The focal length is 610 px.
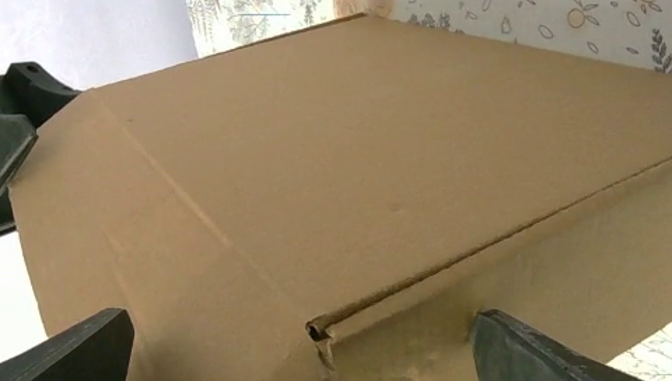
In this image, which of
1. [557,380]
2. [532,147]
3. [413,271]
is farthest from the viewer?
[532,147]

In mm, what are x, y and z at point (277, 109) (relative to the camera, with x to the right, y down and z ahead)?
(-24, -32, 249)

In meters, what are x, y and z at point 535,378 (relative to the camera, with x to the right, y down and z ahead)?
(0.035, 0.033, 0.105)

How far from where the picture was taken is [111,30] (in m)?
0.745

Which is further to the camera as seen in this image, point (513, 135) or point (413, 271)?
point (513, 135)

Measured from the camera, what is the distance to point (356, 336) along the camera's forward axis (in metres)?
0.127

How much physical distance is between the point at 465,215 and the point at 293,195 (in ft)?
0.165

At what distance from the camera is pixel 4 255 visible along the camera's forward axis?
0.759 meters

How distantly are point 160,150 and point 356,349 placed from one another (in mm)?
125

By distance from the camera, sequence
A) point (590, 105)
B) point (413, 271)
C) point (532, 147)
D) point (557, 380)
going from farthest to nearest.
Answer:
point (590, 105) → point (532, 147) → point (413, 271) → point (557, 380)

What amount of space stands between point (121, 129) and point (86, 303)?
90 millimetres

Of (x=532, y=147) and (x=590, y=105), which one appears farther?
(x=590, y=105)

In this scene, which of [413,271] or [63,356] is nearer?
[63,356]

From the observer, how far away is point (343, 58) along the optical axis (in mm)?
312

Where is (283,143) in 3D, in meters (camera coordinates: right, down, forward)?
(-0.019, -0.016, 0.216)

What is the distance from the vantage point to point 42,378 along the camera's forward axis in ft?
0.299

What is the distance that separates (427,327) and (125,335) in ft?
0.225

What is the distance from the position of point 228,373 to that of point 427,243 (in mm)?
57

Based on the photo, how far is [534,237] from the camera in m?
0.149

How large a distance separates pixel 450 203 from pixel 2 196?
0.264 metres

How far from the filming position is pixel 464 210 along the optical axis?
16.1 cm

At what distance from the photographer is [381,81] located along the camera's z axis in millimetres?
269

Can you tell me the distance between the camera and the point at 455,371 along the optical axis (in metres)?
0.151
